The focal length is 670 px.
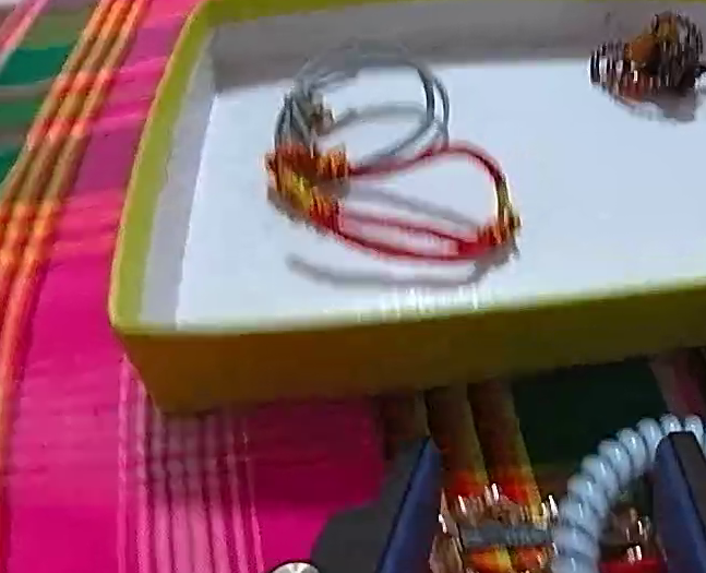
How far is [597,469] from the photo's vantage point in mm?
119

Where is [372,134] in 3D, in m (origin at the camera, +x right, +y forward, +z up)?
(0.005, 0.212, 0.048)

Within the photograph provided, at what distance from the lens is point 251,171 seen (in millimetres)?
208

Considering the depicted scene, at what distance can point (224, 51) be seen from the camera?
236mm

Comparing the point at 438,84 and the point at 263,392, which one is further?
the point at 438,84

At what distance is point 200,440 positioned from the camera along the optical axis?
6.01 inches

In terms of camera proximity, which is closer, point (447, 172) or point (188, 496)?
point (188, 496)

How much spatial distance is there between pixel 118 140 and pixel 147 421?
114 millimetres

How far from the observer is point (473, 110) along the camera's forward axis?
21.7 cm

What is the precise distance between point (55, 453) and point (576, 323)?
0.129 m

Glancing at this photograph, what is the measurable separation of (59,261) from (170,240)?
0.044m

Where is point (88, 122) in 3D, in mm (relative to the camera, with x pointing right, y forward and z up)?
(-103, 237, 59)

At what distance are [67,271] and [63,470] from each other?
0.209ft

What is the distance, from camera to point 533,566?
12.1cm

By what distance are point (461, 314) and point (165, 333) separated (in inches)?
2.32

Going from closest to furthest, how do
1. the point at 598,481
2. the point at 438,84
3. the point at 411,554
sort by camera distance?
1. the point at 411,554
2. the point at 598,481
3. the point at 438,84

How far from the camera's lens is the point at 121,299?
140 mm

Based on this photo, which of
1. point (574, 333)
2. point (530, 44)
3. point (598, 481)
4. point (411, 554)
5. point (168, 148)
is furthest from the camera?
point (530, 44)

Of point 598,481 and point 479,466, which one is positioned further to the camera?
point 479,466

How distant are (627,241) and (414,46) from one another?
0.115 m

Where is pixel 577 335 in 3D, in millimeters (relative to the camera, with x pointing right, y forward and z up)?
(48, 139, -11)

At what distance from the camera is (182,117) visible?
20.2cm

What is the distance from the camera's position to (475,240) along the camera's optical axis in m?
0.173
